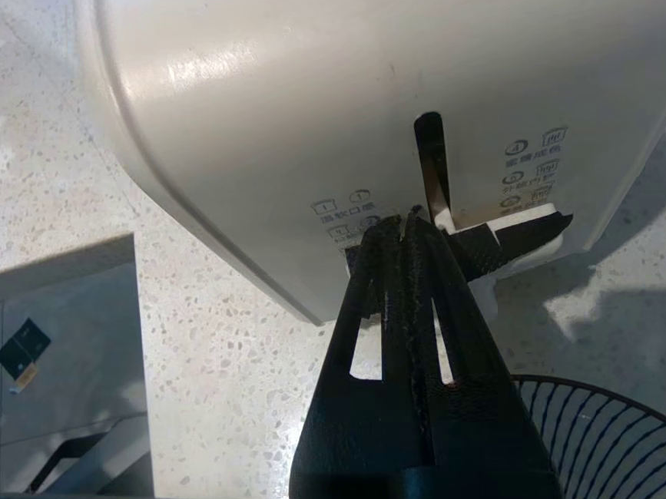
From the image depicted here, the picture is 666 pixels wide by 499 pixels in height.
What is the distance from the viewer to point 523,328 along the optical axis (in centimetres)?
21.6

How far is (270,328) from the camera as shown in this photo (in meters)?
0.24

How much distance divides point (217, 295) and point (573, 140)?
0.626 feet

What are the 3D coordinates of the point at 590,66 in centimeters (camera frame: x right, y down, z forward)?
(4.5, -3.2, 8.4)

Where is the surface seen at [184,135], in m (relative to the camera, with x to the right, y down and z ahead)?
(-0.027, -0.021, 0.092)

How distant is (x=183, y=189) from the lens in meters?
0.10

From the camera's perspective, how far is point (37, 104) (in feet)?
1.04

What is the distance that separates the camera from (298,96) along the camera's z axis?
0.09 metres

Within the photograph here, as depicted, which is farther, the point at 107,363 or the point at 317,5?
the point at 107,363

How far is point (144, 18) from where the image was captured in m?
0.09

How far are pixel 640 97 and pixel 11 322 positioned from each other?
4.899ft

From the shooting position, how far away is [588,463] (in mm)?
183

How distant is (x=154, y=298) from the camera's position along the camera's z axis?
0.855ft

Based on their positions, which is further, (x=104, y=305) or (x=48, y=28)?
(x=104, y=305)

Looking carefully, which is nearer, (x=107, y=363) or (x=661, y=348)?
(x=661, y=348)

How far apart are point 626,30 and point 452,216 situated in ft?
0.17

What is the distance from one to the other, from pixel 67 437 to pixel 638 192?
1.28 meters

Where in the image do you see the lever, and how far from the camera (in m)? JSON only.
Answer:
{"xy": [511, 241], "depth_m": 0.126}
